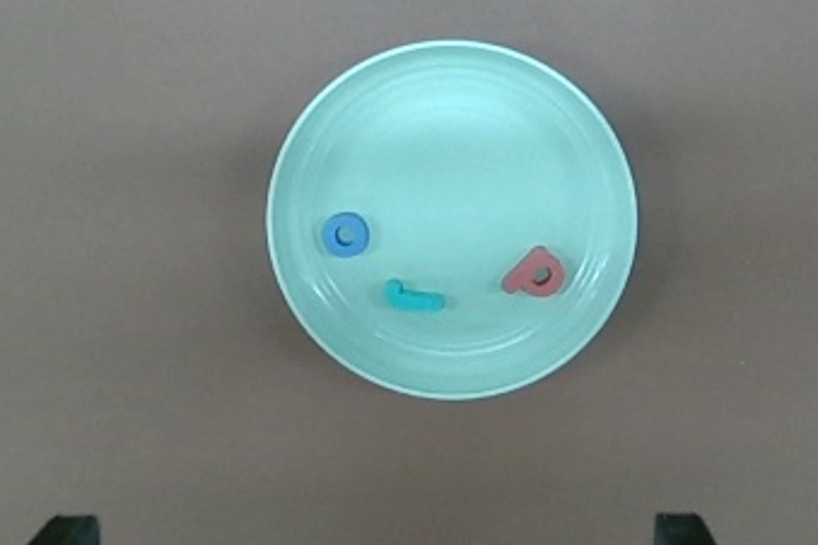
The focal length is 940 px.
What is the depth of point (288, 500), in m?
0.563
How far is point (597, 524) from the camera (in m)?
0.561
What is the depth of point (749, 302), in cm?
53.1
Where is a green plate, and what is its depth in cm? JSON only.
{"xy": [471, 160], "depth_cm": 51.4}
